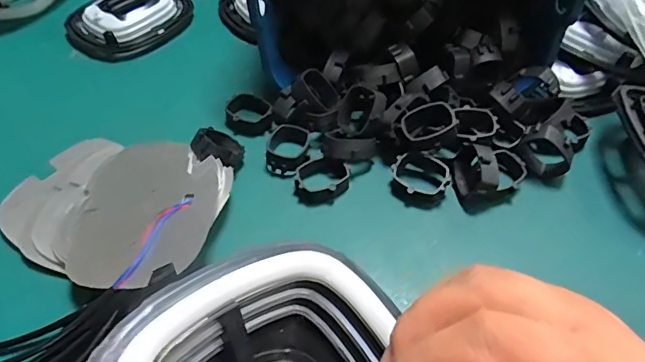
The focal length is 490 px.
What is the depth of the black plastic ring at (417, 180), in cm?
43.9
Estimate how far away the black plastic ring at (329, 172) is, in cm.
44.1
